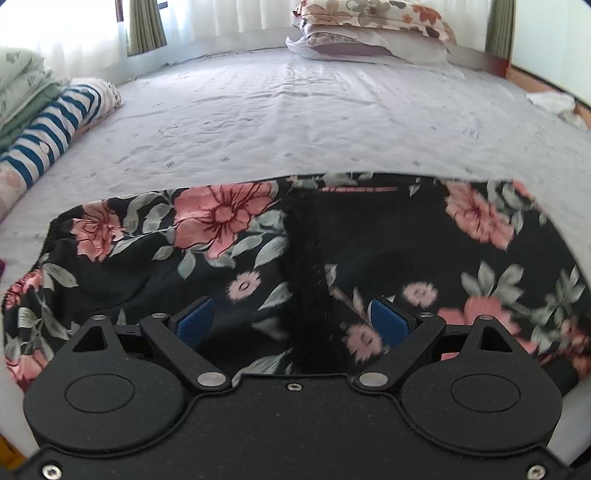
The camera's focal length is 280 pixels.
Next: depth of the grey bed sheet at (296, 122) minus depth of the spot at (134, 398). In mm, please. 403 mm
How far away from the viewer does the spot at (136, 110) sit, in mm? 644 mm
Please compute the straight-line distance between the spot at (133, 263) and the grey bed sheet at (296, 122). In mm, please. 348 mm
The spot at (279, 174) — depth, in mm? 324 mm
How much distance separates the camera from the spot at (204, 280), in mm? 209 mm
How much deeper does the spot at (462, 55) sit in the image than the spot at (133, 263), in mm? 1080 mm
How far does the spot at (146, 231) lie from the point of view of this shot, in mm? 249 mm
Q: distance between the spot at (462, 55) and the spot at (134, 398), in mm? 2076 mm
